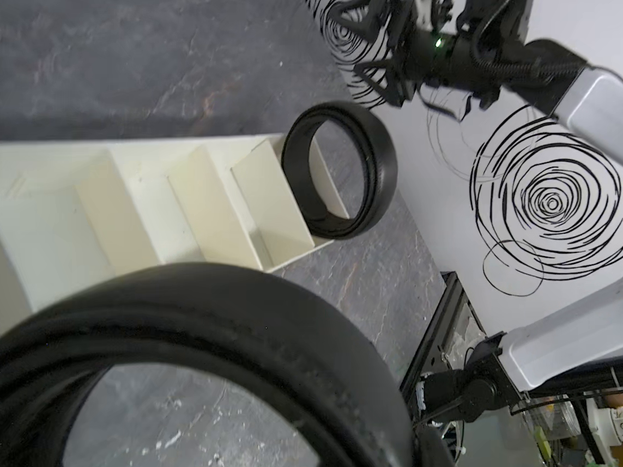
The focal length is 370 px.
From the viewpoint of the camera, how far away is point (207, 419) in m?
0.320

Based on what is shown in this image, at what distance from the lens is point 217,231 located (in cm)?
35.5

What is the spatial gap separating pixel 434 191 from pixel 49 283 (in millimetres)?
616

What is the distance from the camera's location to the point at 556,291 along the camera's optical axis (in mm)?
649

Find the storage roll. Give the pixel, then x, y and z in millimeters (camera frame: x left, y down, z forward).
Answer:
[299,172], at (9, -65, 421)

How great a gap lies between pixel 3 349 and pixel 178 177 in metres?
0.304

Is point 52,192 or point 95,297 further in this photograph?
point 52,192

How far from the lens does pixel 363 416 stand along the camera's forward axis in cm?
6.2

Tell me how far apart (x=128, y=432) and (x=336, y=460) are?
27.3 centimetres

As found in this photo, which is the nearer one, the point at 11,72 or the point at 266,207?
the point at 11,72

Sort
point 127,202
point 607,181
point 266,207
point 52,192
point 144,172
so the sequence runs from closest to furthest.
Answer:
point 127,202
point 52,192
point 144,172
point 266,207
point 607,181

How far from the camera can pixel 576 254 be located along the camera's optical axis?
0.605m

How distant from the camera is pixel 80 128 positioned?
336mm

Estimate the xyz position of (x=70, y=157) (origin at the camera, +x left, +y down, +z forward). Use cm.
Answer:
(14.9, -4.6, 27.0)

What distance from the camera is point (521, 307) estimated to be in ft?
2.293

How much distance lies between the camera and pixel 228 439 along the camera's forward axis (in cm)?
32.7

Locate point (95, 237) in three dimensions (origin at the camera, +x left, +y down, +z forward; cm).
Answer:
(15.8, 0.3, 31.7)

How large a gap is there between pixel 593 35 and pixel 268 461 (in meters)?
0.687
